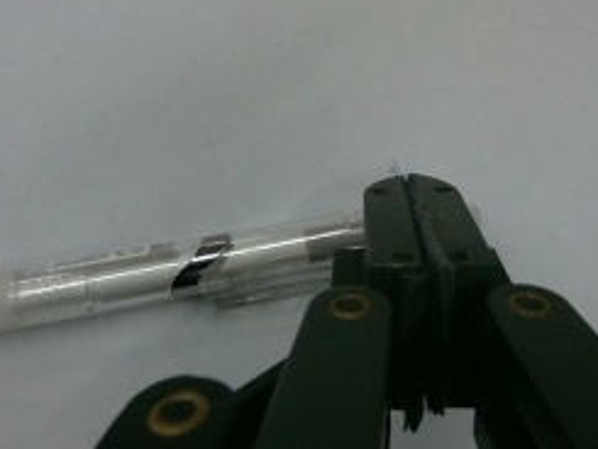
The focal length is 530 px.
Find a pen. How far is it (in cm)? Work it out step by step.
Pixel: (264, 262)
Edge pixels: (99, 254), (109, 311)
Size in pixels = √((109 − 99)² + (311 − 254)²) = 58 px
Real size ≈ 1.3 cm
Distance from the camera = focal length × real size ÷ size in pixels = 530 × 1.3 ÷ 58 = 11.9 cm
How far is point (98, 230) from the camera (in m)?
0.116
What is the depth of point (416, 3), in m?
0.144
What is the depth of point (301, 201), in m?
0.121
